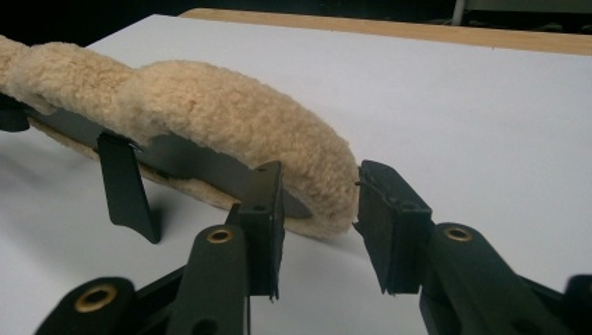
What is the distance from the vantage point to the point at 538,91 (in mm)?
279

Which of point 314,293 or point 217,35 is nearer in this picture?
point 314,293

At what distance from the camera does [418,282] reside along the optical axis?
0.258 ft

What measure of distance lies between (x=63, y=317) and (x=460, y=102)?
312 millimetres

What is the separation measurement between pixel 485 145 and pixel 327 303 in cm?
17.7

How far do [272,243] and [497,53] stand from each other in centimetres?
37.5

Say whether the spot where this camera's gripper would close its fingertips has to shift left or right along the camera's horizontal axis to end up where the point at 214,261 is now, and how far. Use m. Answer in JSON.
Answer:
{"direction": "left", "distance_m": 0.025}

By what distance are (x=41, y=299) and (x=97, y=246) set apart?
0.134 feet

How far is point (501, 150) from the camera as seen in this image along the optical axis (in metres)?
0.234

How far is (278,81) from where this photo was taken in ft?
1.130

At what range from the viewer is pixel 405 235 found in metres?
0.075

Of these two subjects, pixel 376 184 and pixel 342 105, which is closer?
pixel 376 184

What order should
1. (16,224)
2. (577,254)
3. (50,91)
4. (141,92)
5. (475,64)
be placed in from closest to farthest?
(141,92) → (50,91) → (577,254) → (16,224) → (475,64)

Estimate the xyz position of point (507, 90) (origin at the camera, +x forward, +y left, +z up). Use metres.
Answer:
(0.286, -0.202, 0.073)

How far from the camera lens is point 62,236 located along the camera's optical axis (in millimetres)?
223

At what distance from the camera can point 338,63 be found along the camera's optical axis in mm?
358

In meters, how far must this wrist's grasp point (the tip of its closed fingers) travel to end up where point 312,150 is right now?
0.018

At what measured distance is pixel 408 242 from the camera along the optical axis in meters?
0.075

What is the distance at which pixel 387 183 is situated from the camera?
8.7 centimetres

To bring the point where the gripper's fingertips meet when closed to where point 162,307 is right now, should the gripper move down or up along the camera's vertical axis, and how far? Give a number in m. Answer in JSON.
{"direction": "down", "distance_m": 0.023}

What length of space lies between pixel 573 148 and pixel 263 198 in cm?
26.5

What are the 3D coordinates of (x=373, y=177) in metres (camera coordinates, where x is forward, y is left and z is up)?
(0.091, -0.023, -0.003)

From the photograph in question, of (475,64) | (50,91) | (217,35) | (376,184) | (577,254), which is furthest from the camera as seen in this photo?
(217,35)

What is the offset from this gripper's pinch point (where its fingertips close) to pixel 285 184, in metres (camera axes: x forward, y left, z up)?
(0.017, 0.013, -0.001)

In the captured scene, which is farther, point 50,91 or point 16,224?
point 16,224

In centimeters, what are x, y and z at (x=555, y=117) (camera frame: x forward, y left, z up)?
(25.2, -21.7, 4.1)

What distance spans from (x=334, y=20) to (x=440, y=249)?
1.511ft
